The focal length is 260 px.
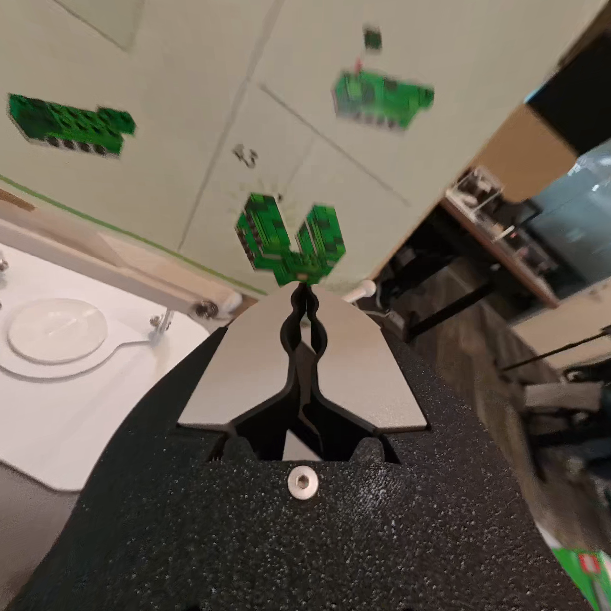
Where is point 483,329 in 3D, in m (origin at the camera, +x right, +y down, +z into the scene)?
(2.051, 0.273, 2.953)

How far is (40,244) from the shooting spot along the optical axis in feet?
0.341

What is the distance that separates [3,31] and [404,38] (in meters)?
0.130

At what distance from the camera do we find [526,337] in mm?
3430

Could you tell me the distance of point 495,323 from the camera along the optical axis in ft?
10.739

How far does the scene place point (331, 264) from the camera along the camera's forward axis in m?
0.140

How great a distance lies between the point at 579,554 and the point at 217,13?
681 mm

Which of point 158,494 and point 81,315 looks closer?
point 158,494

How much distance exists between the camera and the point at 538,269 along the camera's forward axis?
1.350m

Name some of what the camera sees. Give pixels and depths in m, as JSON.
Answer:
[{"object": "upright instruction page", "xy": [198, 99], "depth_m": 0.094}]

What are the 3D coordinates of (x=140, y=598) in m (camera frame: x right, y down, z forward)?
(-0.024, 0.042, 0.037)

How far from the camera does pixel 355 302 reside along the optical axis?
1.810m

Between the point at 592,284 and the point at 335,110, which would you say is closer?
the point at 335,110

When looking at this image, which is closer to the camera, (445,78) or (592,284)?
(445,78)

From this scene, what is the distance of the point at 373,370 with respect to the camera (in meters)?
0.078

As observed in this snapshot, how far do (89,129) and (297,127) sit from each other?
3.03 inches

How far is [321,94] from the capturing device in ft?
0.319

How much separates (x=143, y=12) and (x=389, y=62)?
3.27 inches
